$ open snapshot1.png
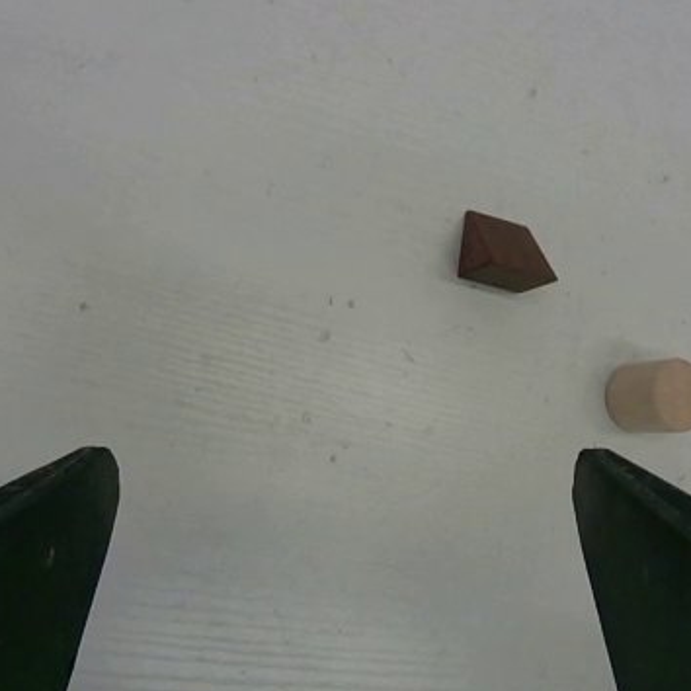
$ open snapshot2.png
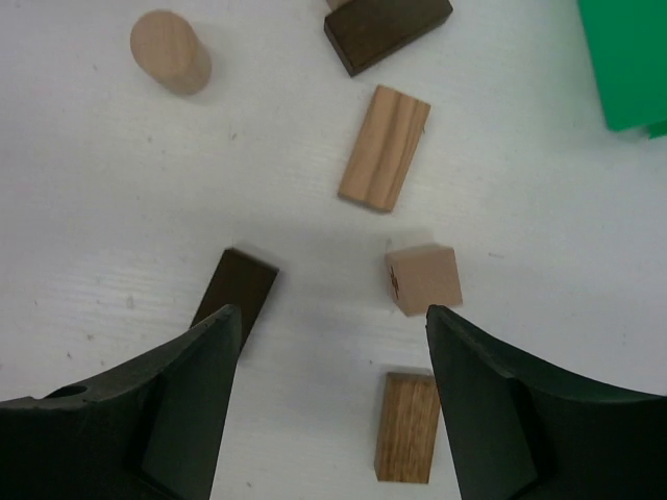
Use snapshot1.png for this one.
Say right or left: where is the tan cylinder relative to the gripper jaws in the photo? right
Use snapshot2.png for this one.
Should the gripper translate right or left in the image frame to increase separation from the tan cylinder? right
